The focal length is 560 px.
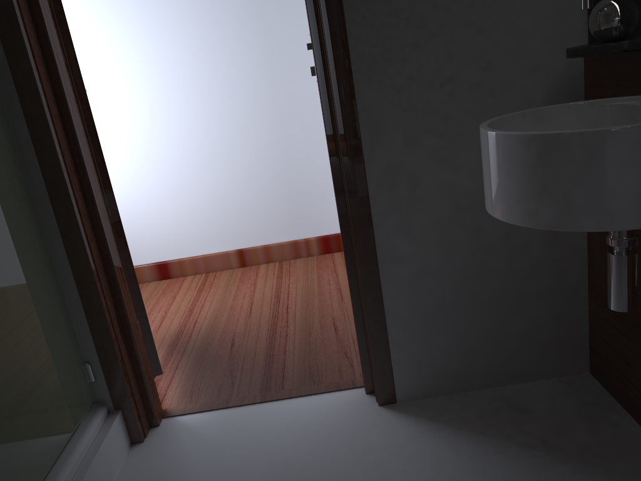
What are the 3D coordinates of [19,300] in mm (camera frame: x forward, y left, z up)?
(1369, 742, -149)

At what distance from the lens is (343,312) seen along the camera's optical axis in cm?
243

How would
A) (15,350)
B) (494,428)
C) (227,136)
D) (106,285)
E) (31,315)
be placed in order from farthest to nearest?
1. (227,136)
2. (106,285)
3. (494,428)
4. (31,315)
5. (15,350)

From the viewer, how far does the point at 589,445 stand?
143cm

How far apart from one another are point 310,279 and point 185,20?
1483 millimetres

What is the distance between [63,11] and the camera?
5.07 ft

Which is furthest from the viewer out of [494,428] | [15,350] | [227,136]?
[227,136]

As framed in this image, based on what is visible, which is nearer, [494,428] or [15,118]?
[15,118]

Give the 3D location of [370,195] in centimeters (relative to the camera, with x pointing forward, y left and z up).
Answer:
(154, -14, 12)

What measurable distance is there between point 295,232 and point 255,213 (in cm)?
26

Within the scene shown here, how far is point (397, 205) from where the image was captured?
1.55 m

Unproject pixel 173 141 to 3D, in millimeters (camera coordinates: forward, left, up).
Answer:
(3045, 809, 541)

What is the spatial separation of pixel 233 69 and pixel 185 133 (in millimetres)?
431

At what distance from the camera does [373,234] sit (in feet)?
5.17

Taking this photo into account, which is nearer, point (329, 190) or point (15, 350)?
point (15, 350)

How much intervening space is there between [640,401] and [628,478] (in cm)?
23

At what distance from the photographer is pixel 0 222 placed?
1.34 meters

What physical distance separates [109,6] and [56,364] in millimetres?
2072

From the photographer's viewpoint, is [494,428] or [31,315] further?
[494,428]

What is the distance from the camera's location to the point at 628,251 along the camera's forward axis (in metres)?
1.10

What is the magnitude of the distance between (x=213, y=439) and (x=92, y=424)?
354 mm

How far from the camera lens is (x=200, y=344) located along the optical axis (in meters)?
2.35

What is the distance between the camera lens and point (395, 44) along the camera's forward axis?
4.69 feet
